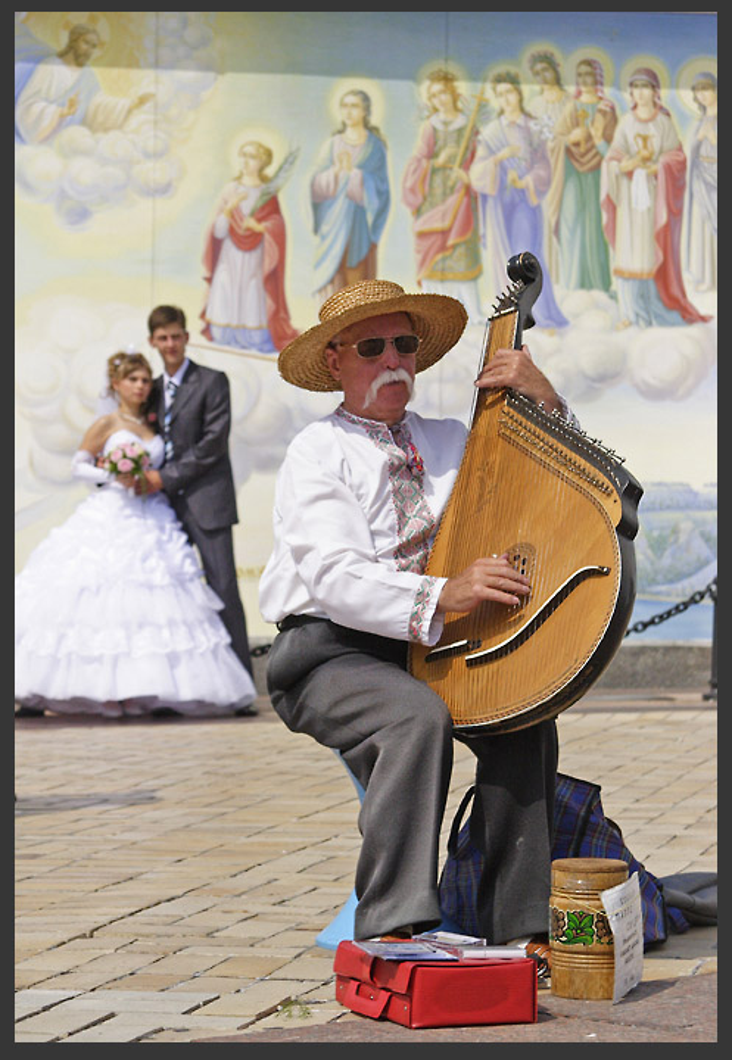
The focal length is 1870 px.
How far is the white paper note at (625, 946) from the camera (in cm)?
422.3
